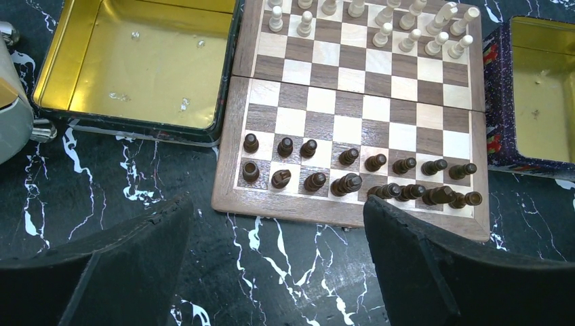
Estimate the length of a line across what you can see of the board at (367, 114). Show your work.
Physical size ≈ 28.4 cm
Opposite edges: (228, 100), (484, 126)
Size in the image = √((484 − 228)² + (126 − 100)²) = 257 px
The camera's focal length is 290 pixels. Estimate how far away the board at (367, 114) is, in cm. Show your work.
Depth = focal length × physical size / size in the image = 290 × 28.4 / 257 = 32.0 cm
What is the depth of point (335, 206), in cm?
29.5
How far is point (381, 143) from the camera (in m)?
0.312
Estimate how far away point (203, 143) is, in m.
0.309
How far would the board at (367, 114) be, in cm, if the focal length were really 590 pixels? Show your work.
Depth = focal length × physical size / size in the image = 590 × 28.4 / 257 = 65.2 cm
